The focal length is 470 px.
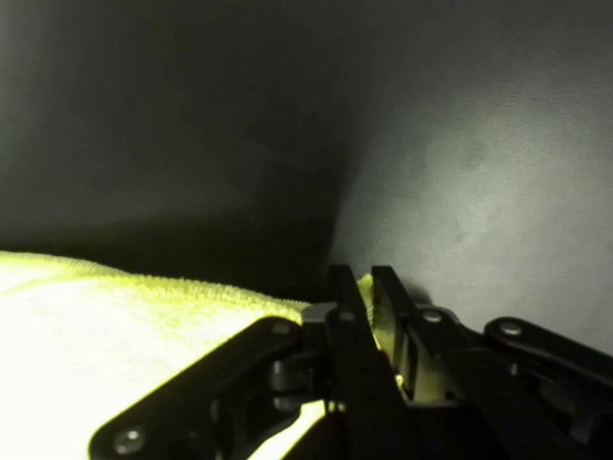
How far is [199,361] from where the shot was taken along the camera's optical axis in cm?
10.5

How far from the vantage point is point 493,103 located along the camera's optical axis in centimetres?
19.0

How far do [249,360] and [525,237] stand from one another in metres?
0.154

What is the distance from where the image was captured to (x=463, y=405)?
0.095m

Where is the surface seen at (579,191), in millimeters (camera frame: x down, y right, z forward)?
(-16, 115, 206)

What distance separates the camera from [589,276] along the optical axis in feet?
0.725

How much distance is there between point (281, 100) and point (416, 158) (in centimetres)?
6.0

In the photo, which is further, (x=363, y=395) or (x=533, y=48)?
(x=533, y=48)

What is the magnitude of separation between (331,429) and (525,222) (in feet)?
0.508

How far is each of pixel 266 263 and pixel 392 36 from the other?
105 millimetres

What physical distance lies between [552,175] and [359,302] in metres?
0.116

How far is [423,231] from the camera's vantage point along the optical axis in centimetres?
20.7

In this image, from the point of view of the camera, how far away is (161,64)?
17.5cm

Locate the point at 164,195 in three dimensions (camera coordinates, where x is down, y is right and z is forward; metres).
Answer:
(-0.015, -0.060, 0.193)

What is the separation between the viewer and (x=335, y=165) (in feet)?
0.637

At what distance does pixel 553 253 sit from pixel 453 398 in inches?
5.52

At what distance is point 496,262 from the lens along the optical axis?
0.215 m

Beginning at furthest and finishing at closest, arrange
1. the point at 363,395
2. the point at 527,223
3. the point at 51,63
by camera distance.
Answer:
the point at 527,223
the point at 51,63
the point at 363,395

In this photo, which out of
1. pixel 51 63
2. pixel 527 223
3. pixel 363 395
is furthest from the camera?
pixel 527 223

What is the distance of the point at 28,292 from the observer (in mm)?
187

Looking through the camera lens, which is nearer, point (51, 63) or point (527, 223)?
point (51, 63)

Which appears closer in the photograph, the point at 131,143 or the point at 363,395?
the point at 363,395

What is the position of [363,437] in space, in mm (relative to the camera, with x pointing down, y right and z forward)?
(34, 9, 77)
